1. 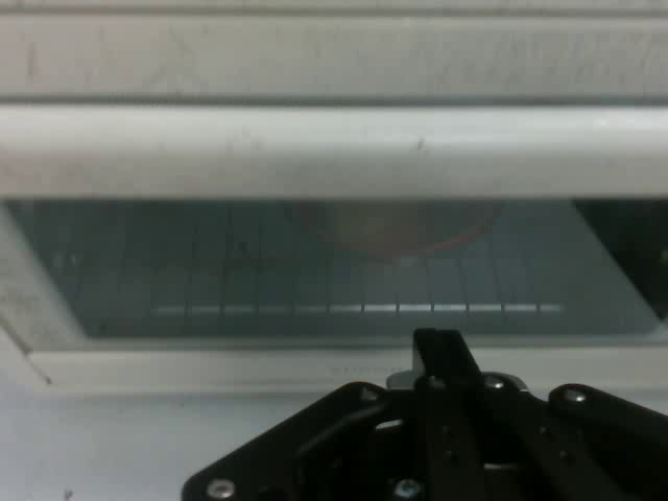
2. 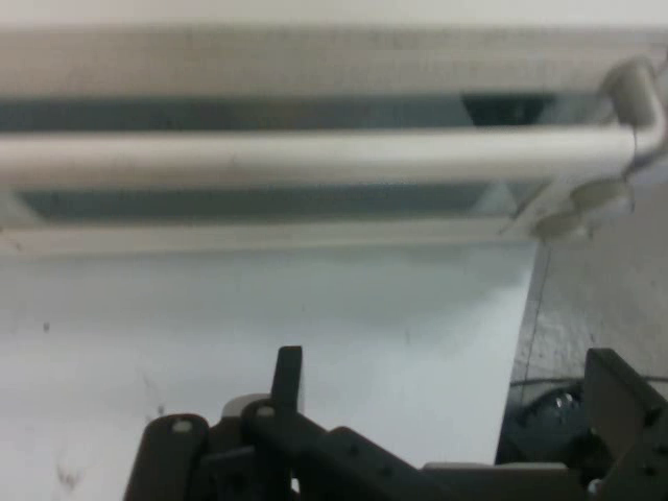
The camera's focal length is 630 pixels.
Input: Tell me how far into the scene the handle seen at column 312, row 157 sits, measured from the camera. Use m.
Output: 0.269
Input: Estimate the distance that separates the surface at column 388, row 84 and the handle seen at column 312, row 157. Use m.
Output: 0.062
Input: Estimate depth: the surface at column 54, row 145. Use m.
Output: 0.260
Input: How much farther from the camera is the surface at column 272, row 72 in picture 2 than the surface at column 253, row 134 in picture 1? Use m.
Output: 0.129
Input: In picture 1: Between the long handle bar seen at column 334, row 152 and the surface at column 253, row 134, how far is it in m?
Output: 0.021
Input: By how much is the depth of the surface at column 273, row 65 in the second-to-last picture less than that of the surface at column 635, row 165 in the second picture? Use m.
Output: 0.096
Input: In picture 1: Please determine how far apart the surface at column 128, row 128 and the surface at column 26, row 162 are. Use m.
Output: 0.028
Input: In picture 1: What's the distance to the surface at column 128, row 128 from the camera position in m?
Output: 0.158
